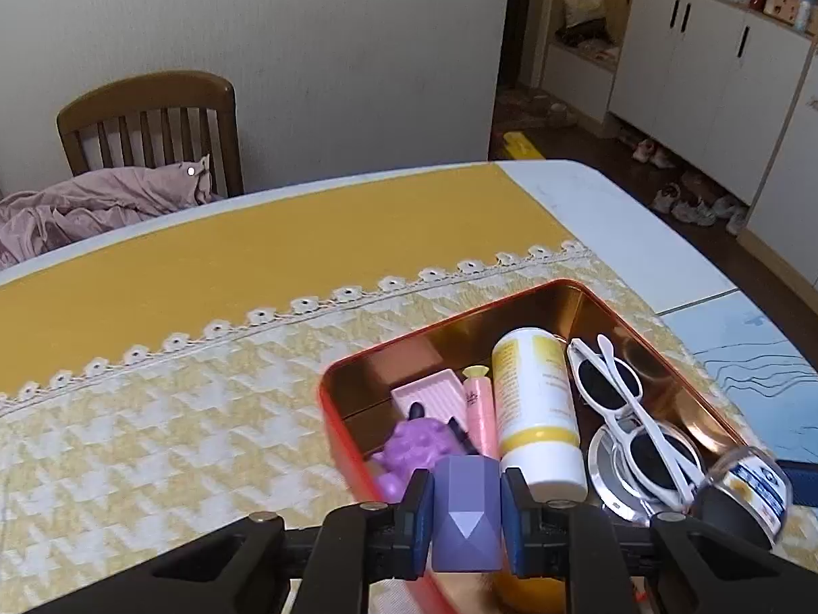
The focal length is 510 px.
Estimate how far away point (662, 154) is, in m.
2.249
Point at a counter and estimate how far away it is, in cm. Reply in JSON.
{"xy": [606, 202], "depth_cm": 53.4}
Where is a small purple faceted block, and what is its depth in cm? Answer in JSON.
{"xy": [466, 516], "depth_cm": 13.5}
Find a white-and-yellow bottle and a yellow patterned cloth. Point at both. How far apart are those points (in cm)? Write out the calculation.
White-and-yellow bottle: at (535, 411), depth ≈ 26.5 cm
Yellow patterned cloth: at (133, 452), depth ≈ 27.4 cm
Offset in the image plane ≈ 25.5 cm
Depth offset = 27.4 − 26.5 = 0.9 cm
Distance = √(offset in the image plane² + depth offset²) = √(25.5² + 0.9²) = 25.5 cm
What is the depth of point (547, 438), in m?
0.254
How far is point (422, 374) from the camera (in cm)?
31.5
